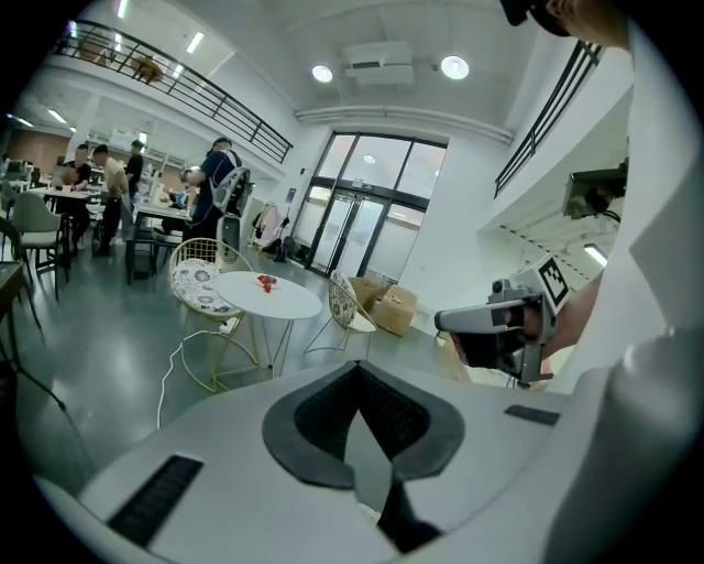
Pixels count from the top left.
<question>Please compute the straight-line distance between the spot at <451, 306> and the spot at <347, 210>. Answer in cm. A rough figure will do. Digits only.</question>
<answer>351</answer>
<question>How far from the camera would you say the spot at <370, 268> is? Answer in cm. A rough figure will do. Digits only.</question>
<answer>416</answer>
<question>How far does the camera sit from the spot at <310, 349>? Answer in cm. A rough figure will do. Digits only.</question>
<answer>148</answer>
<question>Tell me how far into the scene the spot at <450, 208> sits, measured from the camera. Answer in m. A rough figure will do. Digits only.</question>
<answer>3.17</answer>
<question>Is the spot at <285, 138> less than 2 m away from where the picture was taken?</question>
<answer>no</answer>
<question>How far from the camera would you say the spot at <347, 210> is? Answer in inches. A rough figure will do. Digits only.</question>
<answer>169</answer>
